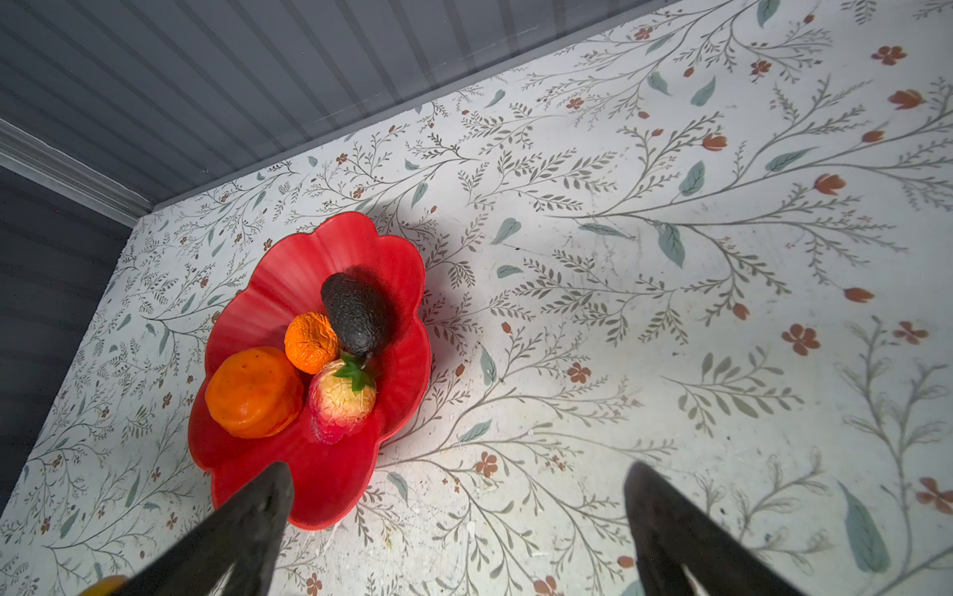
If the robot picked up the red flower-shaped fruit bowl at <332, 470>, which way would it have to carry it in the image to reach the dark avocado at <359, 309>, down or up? up
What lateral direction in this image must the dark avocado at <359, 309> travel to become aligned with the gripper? right
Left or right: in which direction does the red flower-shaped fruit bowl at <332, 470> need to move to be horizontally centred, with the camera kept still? right
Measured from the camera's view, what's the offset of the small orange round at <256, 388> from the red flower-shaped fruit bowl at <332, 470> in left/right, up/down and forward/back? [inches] 3 left / 2 up / 1 forward
